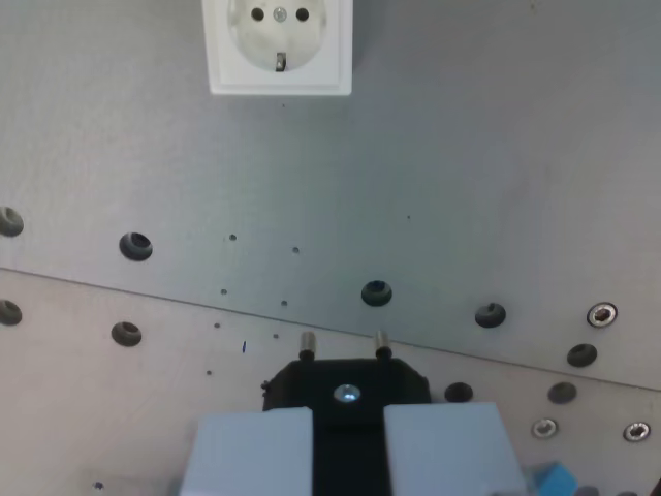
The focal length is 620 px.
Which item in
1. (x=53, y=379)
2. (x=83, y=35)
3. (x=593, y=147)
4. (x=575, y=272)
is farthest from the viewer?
(x=53, y=379)

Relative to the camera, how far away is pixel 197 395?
404mm

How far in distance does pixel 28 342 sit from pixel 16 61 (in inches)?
6.71

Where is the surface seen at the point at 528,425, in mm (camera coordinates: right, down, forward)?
(129, 114, 419)

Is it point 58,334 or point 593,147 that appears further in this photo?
point 58,334

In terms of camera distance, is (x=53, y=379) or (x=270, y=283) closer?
(x=270, y=283)

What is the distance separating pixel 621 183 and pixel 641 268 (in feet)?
0.187

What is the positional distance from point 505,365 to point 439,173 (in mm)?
138

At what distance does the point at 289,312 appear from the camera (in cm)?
37.5

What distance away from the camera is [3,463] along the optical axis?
433 mm

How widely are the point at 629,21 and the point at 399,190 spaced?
13.6 cm

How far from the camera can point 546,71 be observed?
31.2 cm

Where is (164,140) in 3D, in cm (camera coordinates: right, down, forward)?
(-8.8, -5.9, 32.6)

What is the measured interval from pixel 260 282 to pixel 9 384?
0.589 feet

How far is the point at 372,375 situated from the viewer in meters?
0.116

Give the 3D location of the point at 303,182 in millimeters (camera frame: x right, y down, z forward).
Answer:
(-17, -39, 337)

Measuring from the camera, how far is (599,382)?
1.321ft

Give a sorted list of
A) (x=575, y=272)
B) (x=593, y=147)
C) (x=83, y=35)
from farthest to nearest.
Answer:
1. (x=575, y=272)
2. (x=593, y=147)
3. (x=83, y=35)

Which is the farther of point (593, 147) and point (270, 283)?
point (270, 283)

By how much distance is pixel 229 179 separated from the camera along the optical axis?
13.24 inches

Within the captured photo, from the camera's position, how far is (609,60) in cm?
30.9

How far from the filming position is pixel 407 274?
0.364 meters

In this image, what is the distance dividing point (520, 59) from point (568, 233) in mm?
103
